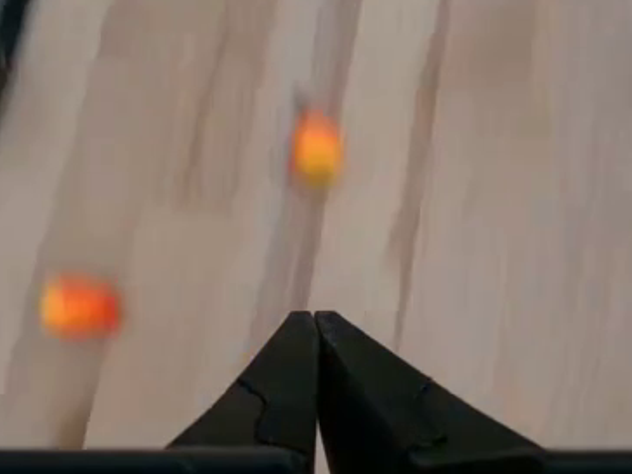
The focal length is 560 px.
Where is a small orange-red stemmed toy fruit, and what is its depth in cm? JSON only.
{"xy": [82, 309], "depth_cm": 25.9}
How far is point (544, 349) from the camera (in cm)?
26.6
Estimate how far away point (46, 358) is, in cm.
27.6
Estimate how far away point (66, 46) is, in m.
0.312
